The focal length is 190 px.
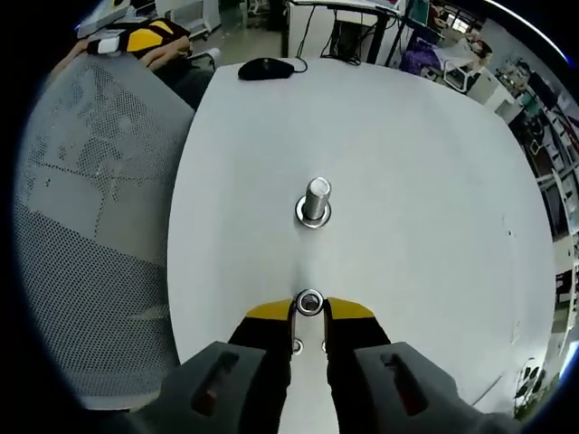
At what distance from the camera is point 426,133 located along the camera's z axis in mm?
277

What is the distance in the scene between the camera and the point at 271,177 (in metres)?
0.225

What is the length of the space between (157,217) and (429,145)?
449 mm

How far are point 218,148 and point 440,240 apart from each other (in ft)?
1.083

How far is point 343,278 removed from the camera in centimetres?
18.8

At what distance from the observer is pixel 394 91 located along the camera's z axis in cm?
31.8

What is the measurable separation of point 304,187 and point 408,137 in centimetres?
20.6

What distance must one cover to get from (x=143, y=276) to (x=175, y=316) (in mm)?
73

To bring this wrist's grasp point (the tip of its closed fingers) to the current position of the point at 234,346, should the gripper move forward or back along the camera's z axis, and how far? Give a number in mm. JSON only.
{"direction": "back", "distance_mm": 72}

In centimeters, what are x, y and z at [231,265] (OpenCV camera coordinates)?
(-7.5, 5.3, 18.7)

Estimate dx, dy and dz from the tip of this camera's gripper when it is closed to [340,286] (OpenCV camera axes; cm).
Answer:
(2.8, 1.8, 5.8)

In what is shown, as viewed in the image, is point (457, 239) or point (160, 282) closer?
point (160, 282)

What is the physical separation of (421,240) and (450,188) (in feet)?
0.397

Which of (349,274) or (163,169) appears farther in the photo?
(163,169)

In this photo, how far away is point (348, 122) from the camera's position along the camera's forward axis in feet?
0.873

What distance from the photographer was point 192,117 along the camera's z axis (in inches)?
10.62

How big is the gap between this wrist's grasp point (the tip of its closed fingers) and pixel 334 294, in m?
0.064

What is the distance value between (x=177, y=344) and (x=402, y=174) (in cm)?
36.4

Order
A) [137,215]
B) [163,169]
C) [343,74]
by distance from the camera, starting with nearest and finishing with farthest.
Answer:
[137,215] < [163,169] < [343,74]

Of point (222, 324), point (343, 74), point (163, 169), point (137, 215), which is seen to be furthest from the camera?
point (343, 74)

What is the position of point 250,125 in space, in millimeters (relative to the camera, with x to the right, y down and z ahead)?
(-78, -135, 255)

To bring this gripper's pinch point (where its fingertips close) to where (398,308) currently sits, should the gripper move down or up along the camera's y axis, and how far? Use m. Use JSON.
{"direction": "down", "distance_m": 0.050}

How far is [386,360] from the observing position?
47 millimetres

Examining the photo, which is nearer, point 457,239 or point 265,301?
point 265,301

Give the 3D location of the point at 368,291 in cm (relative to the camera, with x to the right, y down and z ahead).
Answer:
(7.1, 8.1, 18.4)

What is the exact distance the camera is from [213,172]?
225mm

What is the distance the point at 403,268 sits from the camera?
19.3cm
